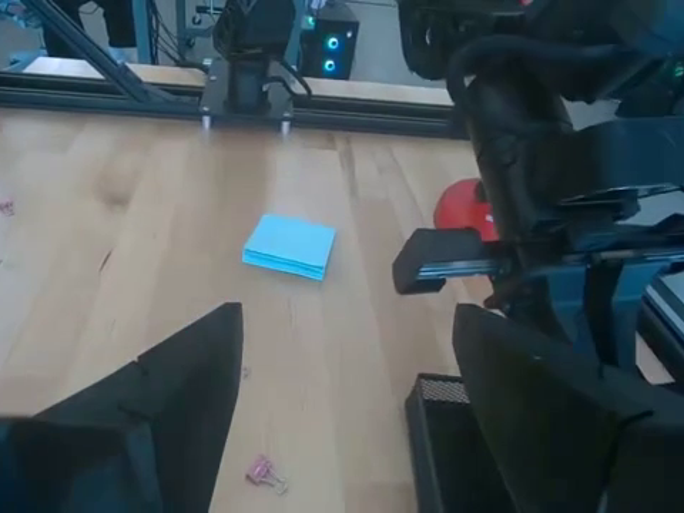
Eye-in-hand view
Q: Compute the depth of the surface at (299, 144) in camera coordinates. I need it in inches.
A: Its depth is about 24.1 inches.
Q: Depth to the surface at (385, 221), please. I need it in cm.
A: 51.3 centimeters, roughly.
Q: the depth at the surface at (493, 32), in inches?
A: It's 11.4 inches away.
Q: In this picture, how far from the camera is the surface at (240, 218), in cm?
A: It's about 47.6 centimeters away.
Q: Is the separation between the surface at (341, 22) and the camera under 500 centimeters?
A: Yes.
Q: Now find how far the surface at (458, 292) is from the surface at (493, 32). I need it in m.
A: roughly 0.235 meters
